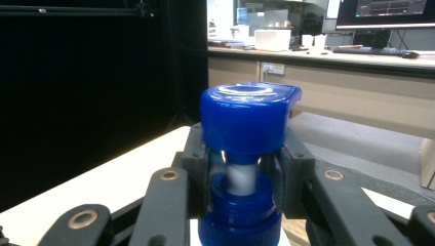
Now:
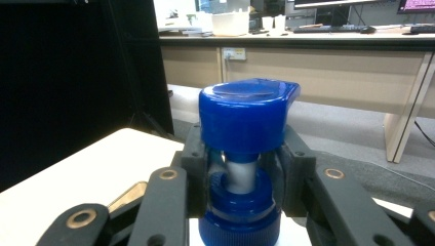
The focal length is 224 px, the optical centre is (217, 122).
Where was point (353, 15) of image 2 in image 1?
[394, 37]
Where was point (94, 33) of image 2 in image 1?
[153, 41]
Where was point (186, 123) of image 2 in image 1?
hidden
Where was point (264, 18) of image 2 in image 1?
[304, 36]
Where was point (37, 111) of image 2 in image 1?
[101, 104]
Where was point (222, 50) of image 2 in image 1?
[261, 64]
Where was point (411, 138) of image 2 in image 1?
out of view
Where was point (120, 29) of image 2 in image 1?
[174, 39]
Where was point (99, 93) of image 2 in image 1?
[149, 94]
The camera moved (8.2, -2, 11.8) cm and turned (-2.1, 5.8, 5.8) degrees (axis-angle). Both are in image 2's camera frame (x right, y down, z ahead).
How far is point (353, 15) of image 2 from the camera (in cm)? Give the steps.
Same point in image 1: (394, 37)
Lens distortion: small
With the camera's turn undone = (394, 37) rotated by (2.1, -5.8, -5.8) degrees = (353, 18)
Parallax in y = 18 − 15 = 3 px, too small to triangulate
Depth ≈ 170.6 cm
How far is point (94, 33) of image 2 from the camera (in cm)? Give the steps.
Same point in image 1: (153, 41)
Lens distortion: small
With the camera's turn undone = (153, 41) rotated by (2.1, -5.8, -5.8) degrees = (118, 37)
Parallax in x = 118 − 94 = 24 px
Pixels from centre = 118 − 217 = -99 px
Depth = (focal length × move right − pixels from centre × move ahead) / parallax = (224 × 8.2 − (-99) × 11.8) / 24 = (1836.8 − (-1168.2)) / 24 = 3005 / 24 = 125.2 cm
